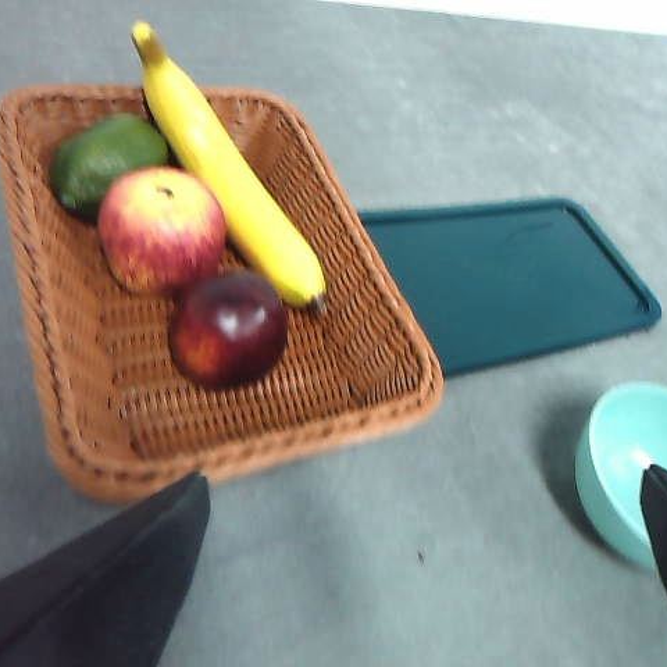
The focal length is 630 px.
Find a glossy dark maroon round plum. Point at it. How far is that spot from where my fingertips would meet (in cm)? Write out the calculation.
Where the fingertips would meet: at (432, 486), depth ≈ 12.3 cm
Glossy dark maroon round plum: at (229, 330), depth ≈ 32.9 cm
Ahead = object depth - fingertip depth = 32.9 - 12.3 = 20.6 cm
Right of the fingertips ≈ -10.4 cm
Down from the fingertips ≈ -3.2 cm
Straight-line distance = √(ahead² + right² + down²) = √(20.6² + (-10.4)² + (-3.2)²) = 23.3 cm
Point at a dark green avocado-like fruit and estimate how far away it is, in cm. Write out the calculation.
Pixel: (106, 156)
Edge pixels: (58, 196), (150, 125)
Size in pixels = √((150 - 58)² + (196 - 125)²) = 116 px
Physical size ≈ 7.3 cm
Depth = focal length × physical size / size in pixels = 630 × 7.3 / 116 = 39.6 cm
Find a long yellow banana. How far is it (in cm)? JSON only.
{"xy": [225, 173], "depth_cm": 41.3}
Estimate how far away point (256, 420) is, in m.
0.37
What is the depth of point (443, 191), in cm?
57.9
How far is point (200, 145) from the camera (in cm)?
41.1
